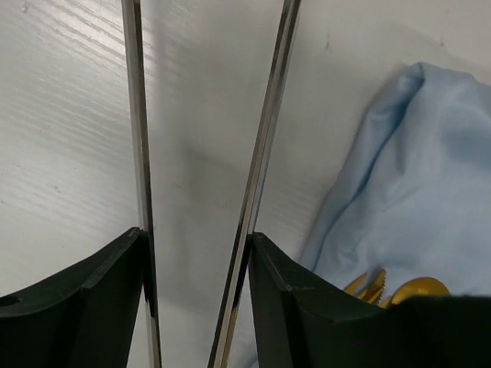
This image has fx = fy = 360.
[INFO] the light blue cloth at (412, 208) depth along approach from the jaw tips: 2.8 cm.
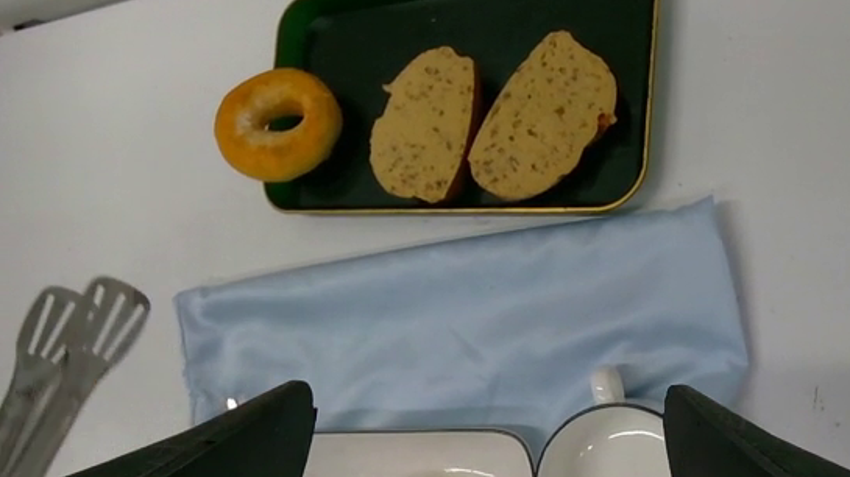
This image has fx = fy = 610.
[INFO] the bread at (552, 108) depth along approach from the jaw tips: 27.9 cm.
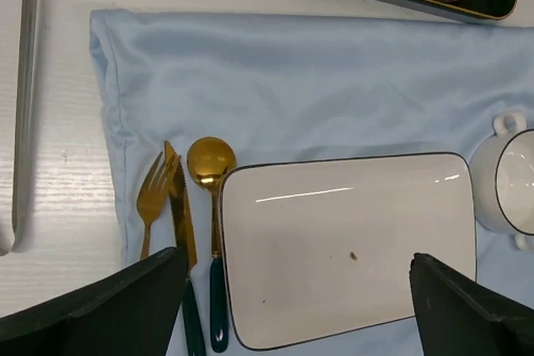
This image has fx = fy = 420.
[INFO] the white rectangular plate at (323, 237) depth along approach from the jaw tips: 14.2 cm.
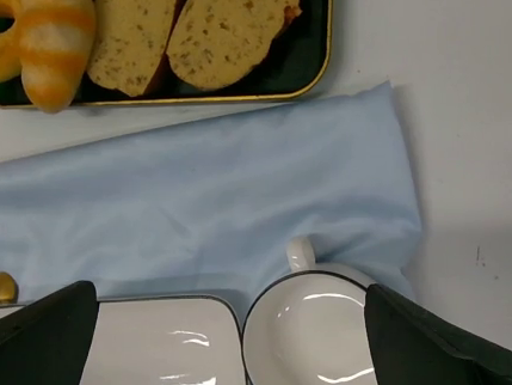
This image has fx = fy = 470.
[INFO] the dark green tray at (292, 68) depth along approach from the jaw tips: 22.8 cm.
